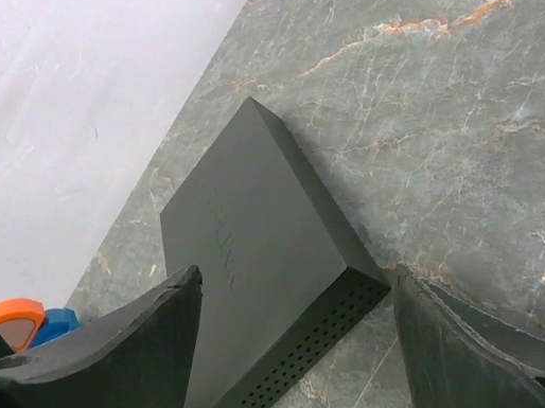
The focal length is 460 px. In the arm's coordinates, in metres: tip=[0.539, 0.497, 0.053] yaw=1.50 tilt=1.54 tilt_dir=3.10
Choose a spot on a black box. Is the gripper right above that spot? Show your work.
Black box: pixel (255, 222)
Spot straight below the gripper: (334, 295)
Gap right in the picture: about -0.040 m
Gap up in the picture: about 0.049 m
Picture right, in the arm's axes = (cos(yaw), sin(yaw)) = (cos(1.50), sin(1.50)) = (0.071, 0.997)
Picture up, in the arm's axes = (-sin(yaw), cos(yaw)) = (-0.997, 0.071)
Move = gap right * picture right + gap up * picture up = -0.040 * (0.071, 0.997) + 0.049 * (-0.997, 0.071) = (-0.052, -0.036) m
Target = tip + move = (0.539, 0.497) + (-0.052, -0.036) = (0.487, 0.461) m
Length of the move = sqrt((-0.052)^2 + (-0.036)^2) = 0.063 m
Lined up (within 0.02 m)? 0.063 >= 0.02, so no
